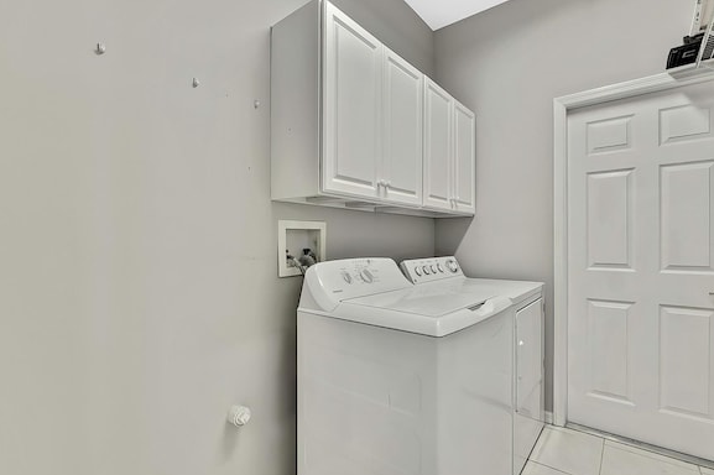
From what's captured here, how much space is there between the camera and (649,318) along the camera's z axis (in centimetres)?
196

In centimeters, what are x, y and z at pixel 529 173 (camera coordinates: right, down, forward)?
(114, -42, 232)

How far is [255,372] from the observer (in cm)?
147

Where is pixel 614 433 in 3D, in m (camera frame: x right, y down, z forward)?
(1.53, 1.16, 2.05)

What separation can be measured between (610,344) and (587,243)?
0.62 meters

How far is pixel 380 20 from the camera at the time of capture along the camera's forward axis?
86.1 inches

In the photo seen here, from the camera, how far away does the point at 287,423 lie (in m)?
1.59

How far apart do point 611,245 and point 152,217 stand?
7.79ft

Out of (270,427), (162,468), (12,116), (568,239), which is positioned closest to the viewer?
(12,116)

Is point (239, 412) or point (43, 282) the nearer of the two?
point (43, 282)

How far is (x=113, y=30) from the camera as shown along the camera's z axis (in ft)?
3.55

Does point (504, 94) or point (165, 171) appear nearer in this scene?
point (165, 171)

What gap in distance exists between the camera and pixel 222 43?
1.36 m

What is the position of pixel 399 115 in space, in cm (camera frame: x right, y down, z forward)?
(21, -60, 176)

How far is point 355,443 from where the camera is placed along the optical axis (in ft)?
4.19

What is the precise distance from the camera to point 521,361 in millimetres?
1639

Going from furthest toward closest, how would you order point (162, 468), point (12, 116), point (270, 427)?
point (270, 427)
point (162, 468)
point (12, 116)

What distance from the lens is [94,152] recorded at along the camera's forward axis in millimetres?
1043

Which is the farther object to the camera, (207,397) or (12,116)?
(207,397)

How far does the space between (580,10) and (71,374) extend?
3.01 meters

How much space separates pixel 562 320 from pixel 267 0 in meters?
2.35

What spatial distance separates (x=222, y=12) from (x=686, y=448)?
10.0ft

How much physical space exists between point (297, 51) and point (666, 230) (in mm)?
2123
